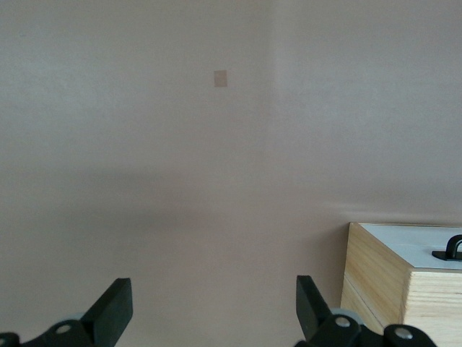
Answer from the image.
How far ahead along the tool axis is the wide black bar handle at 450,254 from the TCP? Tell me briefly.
It's 23.2 cm.
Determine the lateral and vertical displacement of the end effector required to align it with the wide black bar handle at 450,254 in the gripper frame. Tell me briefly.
The gripper should go 32.3 cm right and 7.1 cm down.
